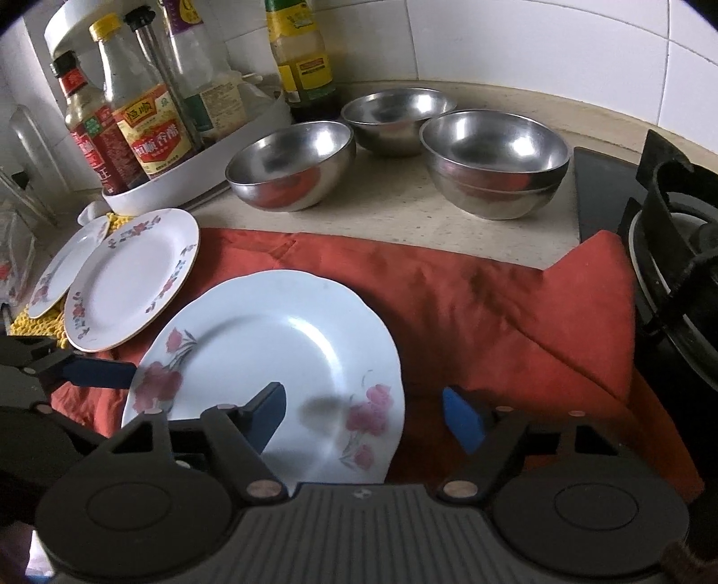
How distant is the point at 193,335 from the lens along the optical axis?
0.660 ft

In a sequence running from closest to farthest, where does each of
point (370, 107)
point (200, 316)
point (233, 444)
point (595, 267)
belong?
point (233, 444) < point (595, 267) < point (200, 316) < point (370, 107)

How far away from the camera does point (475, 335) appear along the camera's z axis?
6.77 inches

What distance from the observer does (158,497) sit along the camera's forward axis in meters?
0.047

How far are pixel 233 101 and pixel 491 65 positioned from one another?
1.003 ft

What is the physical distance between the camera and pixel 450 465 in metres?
0.135

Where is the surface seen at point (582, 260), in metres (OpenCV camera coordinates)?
(0.124, -0.030, 0.157)

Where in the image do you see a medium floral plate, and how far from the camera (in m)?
(130,279), 0.266 m

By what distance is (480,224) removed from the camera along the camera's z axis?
0.763 feet

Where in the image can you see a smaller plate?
(67, 265)

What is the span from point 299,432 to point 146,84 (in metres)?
0.340

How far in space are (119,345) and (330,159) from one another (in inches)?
9.01

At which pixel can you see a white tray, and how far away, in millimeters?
[202, 162], 301 millimeters

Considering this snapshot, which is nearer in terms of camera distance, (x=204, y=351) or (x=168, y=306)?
(x=204, y=351)

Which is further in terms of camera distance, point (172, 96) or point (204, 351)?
point (172, 96)

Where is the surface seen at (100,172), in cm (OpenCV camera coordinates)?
(-31.3, -16.9, 28.3)

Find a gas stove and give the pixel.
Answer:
(682,251)

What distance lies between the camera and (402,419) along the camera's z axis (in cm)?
14.1

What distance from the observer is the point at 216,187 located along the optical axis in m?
0.334

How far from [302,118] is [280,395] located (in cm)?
40.6

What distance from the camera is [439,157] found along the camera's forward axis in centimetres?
19.0
